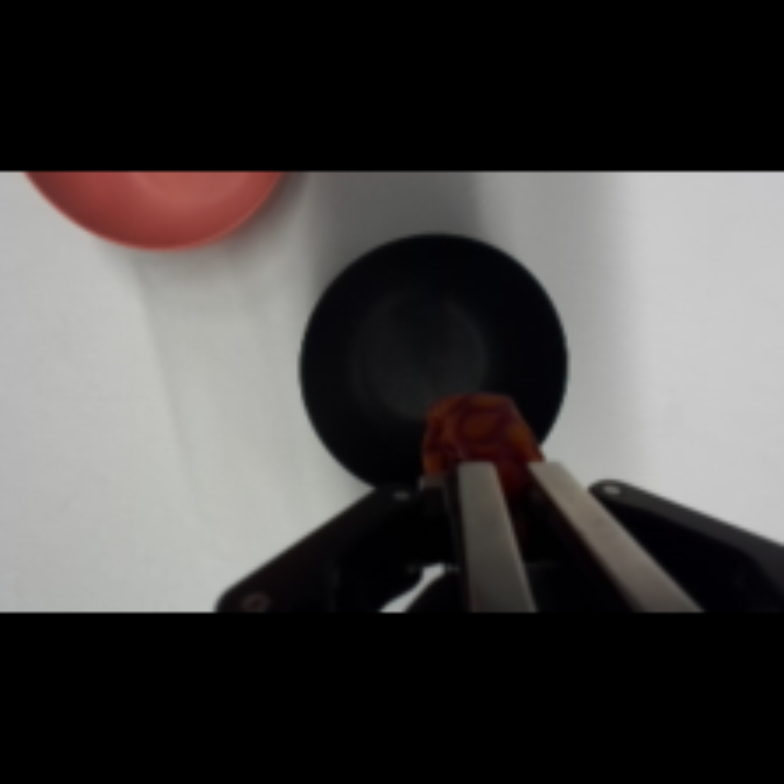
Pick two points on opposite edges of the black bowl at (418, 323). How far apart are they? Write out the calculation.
Physical span: about 17.3 cm
Edge pixels: (306, 393), (556, 312)
Apparent span = sqrt((556 - 306)^2 + (393 - 312)^2) = 263 px
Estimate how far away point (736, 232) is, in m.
0.331
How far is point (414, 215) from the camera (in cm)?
32.0
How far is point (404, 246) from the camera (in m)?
0.272
